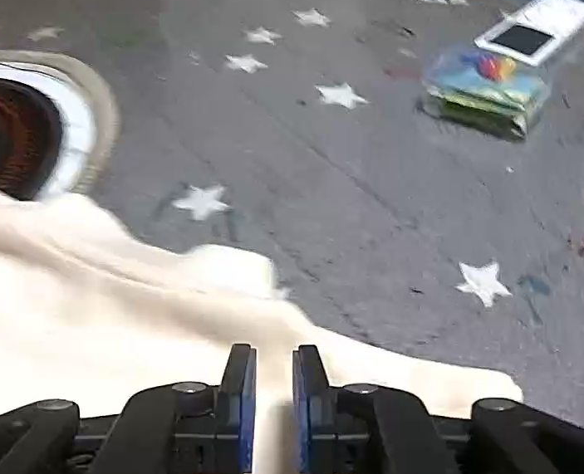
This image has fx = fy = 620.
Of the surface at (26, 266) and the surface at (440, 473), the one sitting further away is the surface at (26, 266).
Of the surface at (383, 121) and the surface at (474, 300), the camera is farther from the surface at (383, 121).
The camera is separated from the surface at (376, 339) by 217 mm.
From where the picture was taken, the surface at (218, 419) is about 97 mm away.
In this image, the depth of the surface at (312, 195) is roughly 278 mm.
